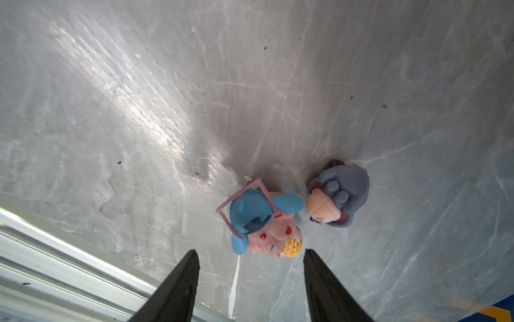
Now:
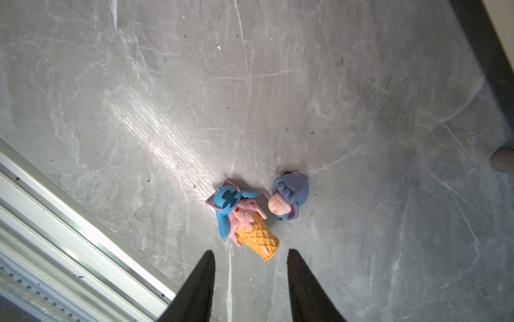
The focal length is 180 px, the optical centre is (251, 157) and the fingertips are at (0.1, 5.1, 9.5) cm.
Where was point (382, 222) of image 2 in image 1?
[419, 219]
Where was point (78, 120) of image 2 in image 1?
out of view
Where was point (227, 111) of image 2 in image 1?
[263, 54]
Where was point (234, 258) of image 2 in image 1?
[244, 257]
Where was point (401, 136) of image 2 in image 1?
[488, 122]
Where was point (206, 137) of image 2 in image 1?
[222, 98]
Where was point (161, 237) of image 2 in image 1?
[145, 237]
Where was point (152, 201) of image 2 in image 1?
[128, 192]
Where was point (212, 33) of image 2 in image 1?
out of view
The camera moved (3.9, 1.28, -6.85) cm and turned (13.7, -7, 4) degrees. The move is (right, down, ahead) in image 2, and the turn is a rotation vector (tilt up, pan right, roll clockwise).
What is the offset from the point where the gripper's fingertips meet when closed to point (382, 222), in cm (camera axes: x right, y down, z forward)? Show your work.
In image 1: (419, 219)
Lens distortion: small
With the camera's turn undone = (419, 219) rotated by (-13.7, 7, -4) degrees = (499, 270)
Parallax in x = 499 − 382 = 117 px
Pixels from centre = 499 − 251 = 248 px
Depth = (focal length × move right − pixels from centre × move ahead) ÷ parallax = (180 × 3.9 − 248 × (-6.85)) ÷ 117 = (702 − (-1698.8)) ÷ 117 = 2400.8 ÷ 117 = 20.5 cm
Right of the camera ≈ 14.9 cm
Down from the camera ≈ 6.9 cm
Offset = (right, down, depth) − fingertips = (14.9, 6.9, 20.5) − (0.1, 5.1, 9.5) = (14.8, 1.8, 11.0) cm
Between the fingers? no
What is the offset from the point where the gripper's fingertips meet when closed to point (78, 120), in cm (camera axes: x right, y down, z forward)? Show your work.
In image 1: out of view, so can't triangulate
Depth ≈ 16.7 cm
Right of the camera ≈ -16.1 cm
Down from the camera ≈ -3.1 cm
Offset = (right, down, depth) − fingertips = (-16.1, -3.1, 16.7) − (0.1, 5.1, 9.5) = (-16.2, -8.2, 7.2) cm
Between the fingers? no
